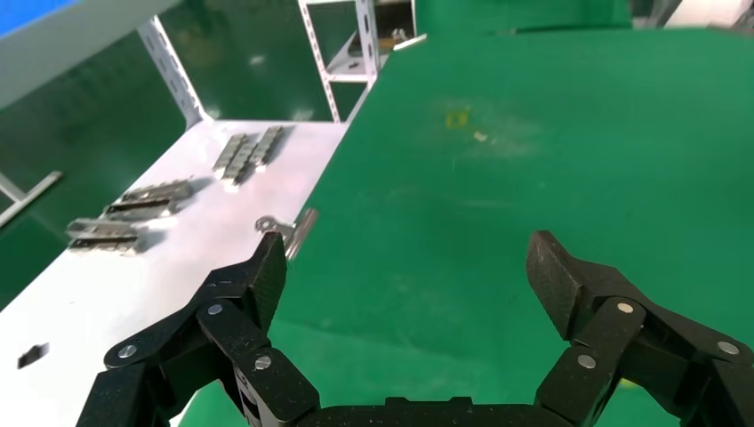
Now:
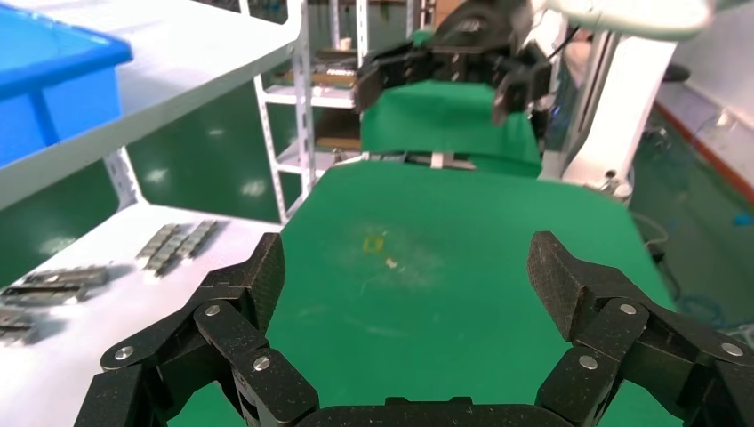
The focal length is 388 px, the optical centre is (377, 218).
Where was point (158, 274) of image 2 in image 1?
[236, 182]
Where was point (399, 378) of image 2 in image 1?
[510, 247]
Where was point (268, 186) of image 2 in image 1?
[322, 99]
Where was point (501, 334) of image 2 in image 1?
[623, 196]
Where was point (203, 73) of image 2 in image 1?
out of view
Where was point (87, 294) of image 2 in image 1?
[177, 207]
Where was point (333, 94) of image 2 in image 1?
out of view
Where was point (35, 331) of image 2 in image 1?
[141, 241]
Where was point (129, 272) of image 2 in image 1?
[209, 183]
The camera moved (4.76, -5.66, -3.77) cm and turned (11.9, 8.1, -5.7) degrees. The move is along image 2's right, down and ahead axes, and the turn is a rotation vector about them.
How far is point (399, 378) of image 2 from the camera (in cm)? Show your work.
In image 1: (510, 247)
Lens distortion: small
Without the rotation = (510, 247) rotated by (-11.9, -8.1, 5.7) degrees = (448, 338)
Parallax in x = 448 − 399 = 49 px
Pixels from centre = 448 − 377 = 71 px
Depth = (focal length × move right − pixels from centre × move ahead) ÷ parallax = (388 × 4.76 − 71 × (-3.77)) ÷ 49 = (1846.88 − (-267.67)) ÷ 49 = 2114.55 ÷ 49 = 43.2 cm
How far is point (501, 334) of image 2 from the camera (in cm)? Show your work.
In image 1: (623, 196)
Lens distortion: small
Without the rotation = (623, 196) rotated by (-11.9, -8.1, 5.7) degrees = (552, 296)
Parallax in x = 552 − 501 = 51 px
Pixels from centre = 552 − 377 = 175 px
Depth = (focal length × move right − pixels from centre × move ahead) ÷ parallax = (388 × 4.76 − 175 × (-3.77)) ÷ 51 = (1846.88 − (-659.75)) ÷ 51 = 2506.63 ÷ 51 = 49.1 cm
